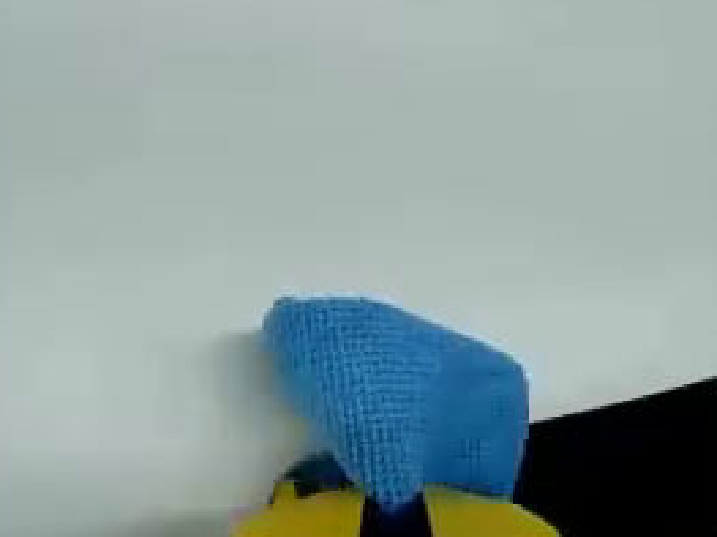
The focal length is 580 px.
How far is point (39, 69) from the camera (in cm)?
15.2
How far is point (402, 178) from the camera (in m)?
0.199
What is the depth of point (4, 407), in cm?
12.1
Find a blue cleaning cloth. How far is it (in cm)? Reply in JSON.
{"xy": [410, 402], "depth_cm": 12.0}
